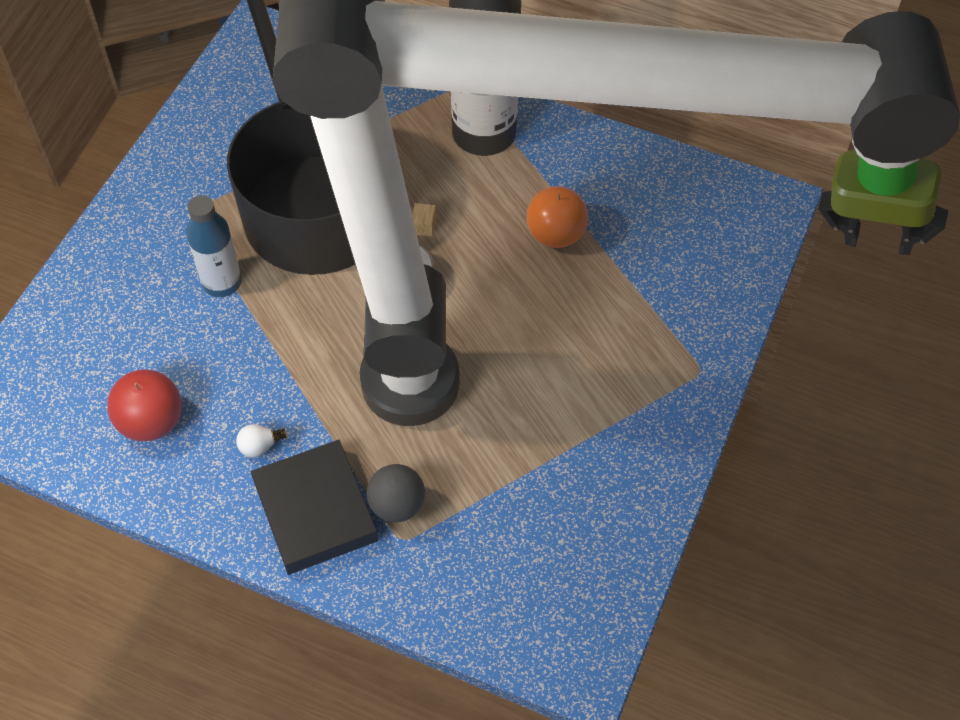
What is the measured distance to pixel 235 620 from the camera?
2.24 metres

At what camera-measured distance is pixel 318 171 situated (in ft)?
5.87

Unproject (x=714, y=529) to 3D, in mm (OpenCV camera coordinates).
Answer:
(406, 294, 2332)

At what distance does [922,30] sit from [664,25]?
67.5cm

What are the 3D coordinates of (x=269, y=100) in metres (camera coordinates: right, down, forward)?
(-0.291, -0.359, 1.860)

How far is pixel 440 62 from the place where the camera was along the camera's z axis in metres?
1.11

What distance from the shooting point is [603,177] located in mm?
1790

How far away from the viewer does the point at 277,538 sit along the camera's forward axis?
148.5 centimetres

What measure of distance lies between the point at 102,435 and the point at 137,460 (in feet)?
0.18

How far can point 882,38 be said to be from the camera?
1.17 metres

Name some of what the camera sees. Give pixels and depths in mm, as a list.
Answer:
- box (314, 506): 1505 mm
- block (424, 219): 1721 mm

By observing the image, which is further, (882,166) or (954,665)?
(954,665)

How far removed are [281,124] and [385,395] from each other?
40.8 centimetres

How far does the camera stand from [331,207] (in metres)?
1.76

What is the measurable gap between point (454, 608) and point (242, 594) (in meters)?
0.89

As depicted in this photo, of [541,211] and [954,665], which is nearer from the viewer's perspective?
[541,211]

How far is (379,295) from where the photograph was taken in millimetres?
1402

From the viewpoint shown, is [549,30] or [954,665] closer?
[549,30]
